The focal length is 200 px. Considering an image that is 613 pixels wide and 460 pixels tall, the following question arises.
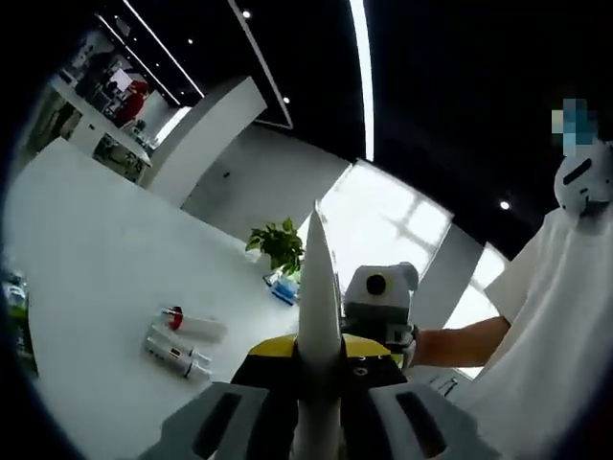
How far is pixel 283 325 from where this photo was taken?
698 mm

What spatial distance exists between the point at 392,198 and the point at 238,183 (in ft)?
7.97

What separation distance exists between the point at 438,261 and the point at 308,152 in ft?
8.37

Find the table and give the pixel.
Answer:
[87, 248]

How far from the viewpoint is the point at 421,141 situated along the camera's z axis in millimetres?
2022

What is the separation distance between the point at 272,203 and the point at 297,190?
420 mm

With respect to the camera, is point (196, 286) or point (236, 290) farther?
point (236, 290)

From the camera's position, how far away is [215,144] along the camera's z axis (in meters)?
2.39

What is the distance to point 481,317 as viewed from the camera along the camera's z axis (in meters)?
2.03

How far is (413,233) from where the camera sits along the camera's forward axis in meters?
2.55

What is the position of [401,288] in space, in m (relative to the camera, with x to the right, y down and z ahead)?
(0.092, 0.050, 0.201)

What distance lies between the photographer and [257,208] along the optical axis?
2.94 meters

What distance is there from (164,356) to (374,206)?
2.82 m

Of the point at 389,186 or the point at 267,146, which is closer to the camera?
the point at 389,186

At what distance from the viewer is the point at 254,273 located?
109.7cm

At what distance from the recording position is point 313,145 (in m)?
3.10

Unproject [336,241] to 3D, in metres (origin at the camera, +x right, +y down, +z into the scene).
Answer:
(0.273, -0.023, 2.699)

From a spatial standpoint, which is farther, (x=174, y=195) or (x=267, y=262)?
(x=174, y=195)
